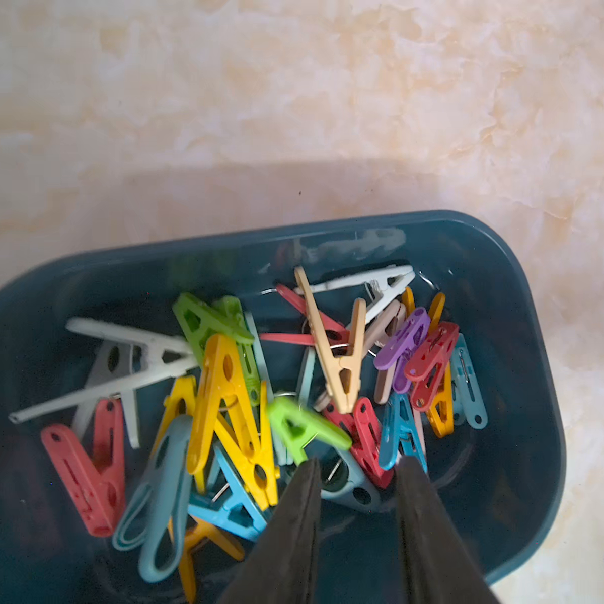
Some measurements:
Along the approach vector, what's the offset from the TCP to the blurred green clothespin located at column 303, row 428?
~6.5 cm

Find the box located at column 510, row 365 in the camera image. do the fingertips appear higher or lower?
Lower

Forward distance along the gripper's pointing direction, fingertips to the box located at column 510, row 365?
~10.3 cm

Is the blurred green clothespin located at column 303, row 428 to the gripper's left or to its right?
Left

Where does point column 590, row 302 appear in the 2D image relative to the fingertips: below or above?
Above

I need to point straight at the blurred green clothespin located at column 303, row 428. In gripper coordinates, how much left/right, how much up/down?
2.5 cm to the left; 5.1 cm down

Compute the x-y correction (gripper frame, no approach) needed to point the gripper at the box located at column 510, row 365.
9.7 cm to the right; 4.3 cm down

